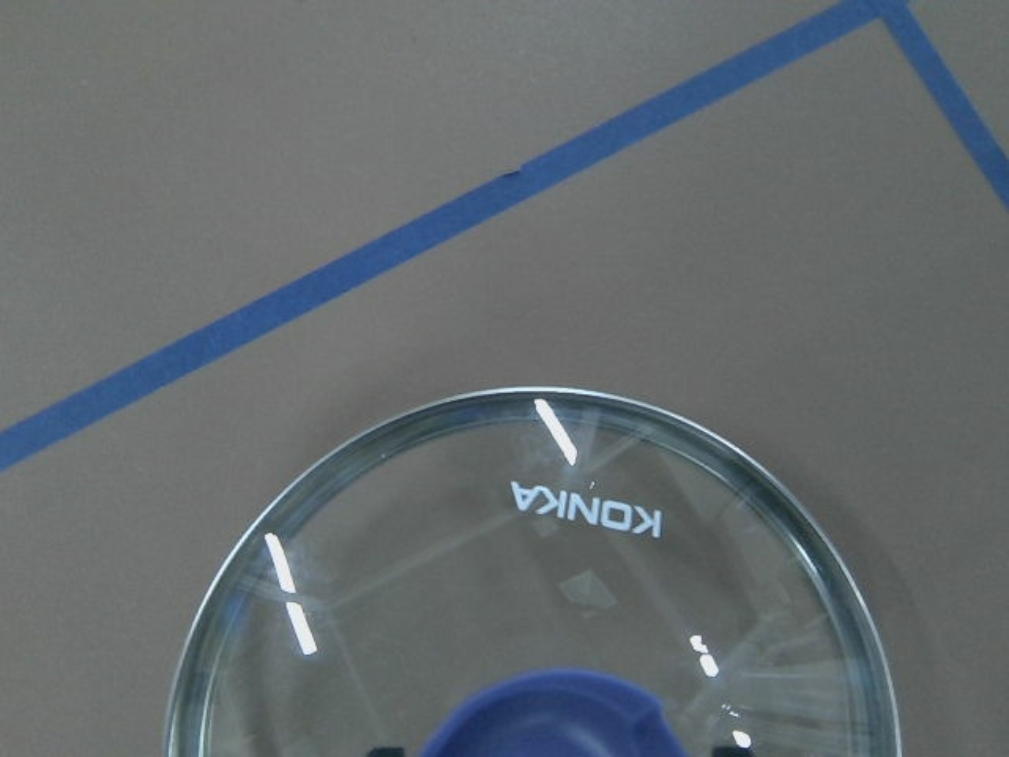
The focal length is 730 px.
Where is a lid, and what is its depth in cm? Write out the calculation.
Location: (521, 571)
Edges: (219, 573), (847, 573)
Apparent size = 847 - 219 = 628 px
Real size ≈ 16.6 cm
Distance = focal length × real size / apparent size = 730 × 16.6 / 628 = 19.3 cm
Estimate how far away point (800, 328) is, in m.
0.220
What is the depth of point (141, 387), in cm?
21.0
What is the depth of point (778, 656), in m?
0.197
